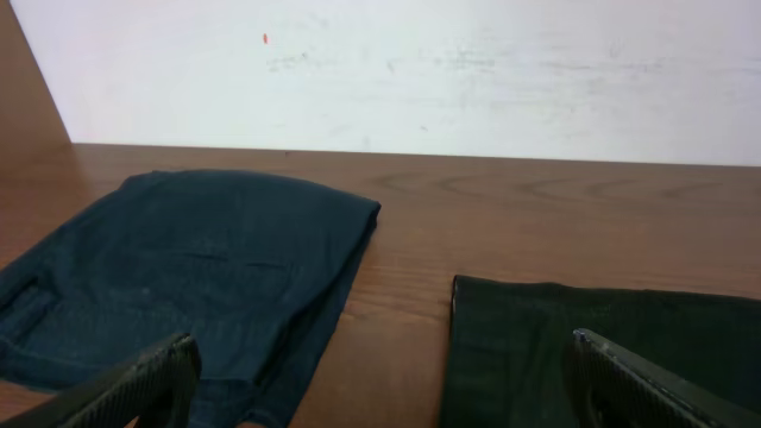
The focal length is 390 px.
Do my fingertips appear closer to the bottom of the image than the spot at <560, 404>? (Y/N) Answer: N.
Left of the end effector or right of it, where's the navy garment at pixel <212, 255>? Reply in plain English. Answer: That's left.
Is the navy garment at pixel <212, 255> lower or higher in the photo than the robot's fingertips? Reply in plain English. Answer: The navy garment at pixel <212, 255> is higher in the photo.
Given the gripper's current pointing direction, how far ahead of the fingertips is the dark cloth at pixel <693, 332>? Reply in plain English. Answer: It's 15.8cm.
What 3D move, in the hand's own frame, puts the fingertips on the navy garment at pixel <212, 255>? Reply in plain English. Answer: Move 14.1cm left, 9.6cm down and 19.8cm forward.
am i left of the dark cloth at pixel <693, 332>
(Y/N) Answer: Y
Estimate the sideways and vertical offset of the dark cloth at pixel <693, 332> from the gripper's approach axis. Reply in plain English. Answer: Move 24.3cm right and 14.2cm down.
